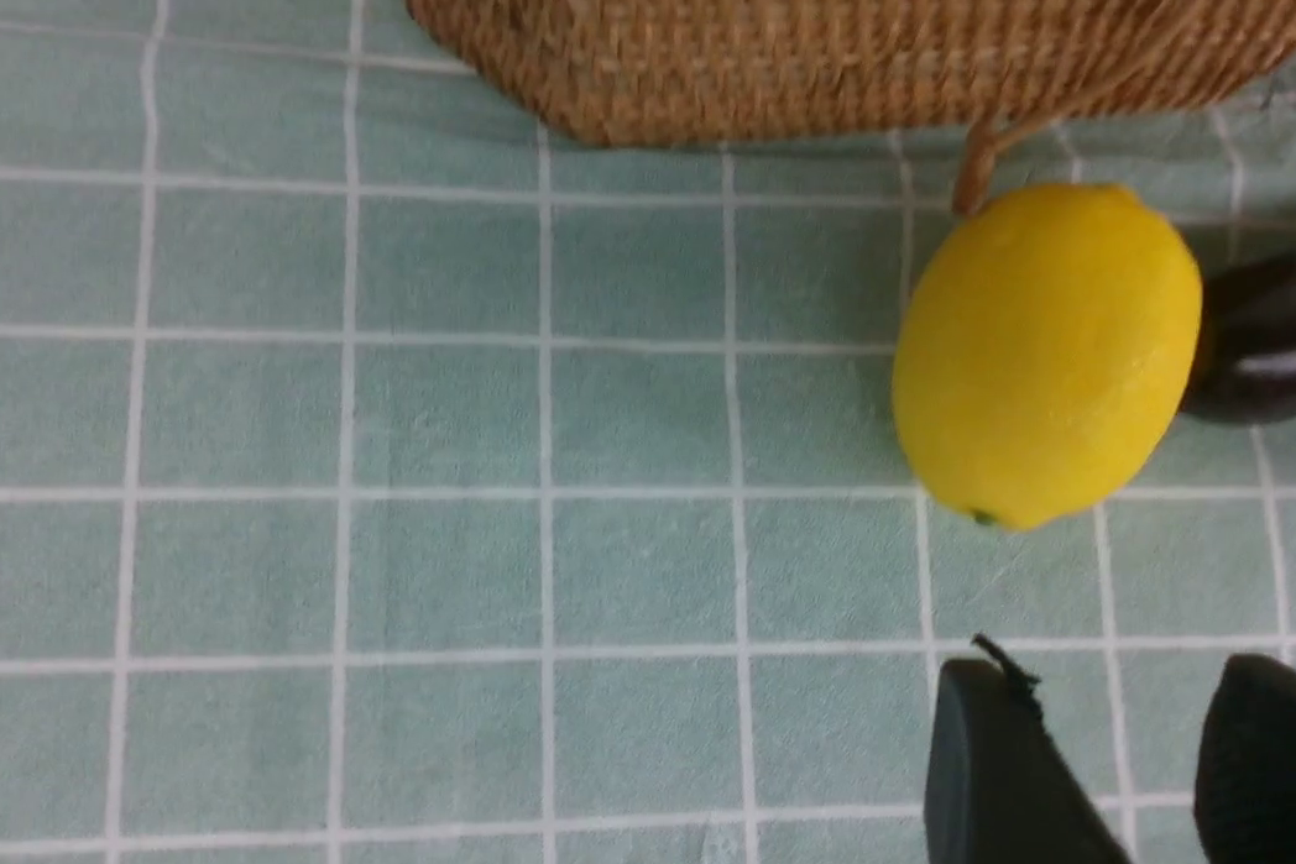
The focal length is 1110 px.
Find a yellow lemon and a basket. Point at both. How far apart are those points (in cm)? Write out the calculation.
Yellow lemon: pixel (1044, 360), depth ≈ 23.5 cm
Basket: pixel (642, 72), depth ≈ 25.7 cm
Gap in the image plane ≈ 10.9 cm
Depth gap = 25.7 − 23.5 = 2.2 cm
Straight-line distance = √(gap in the image plane² + depth gap²) = √(10.9² + 2.2²) = 11.1 cm
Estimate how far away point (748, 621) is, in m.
0.27
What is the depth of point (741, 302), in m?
0.29
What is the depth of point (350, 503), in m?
0.27
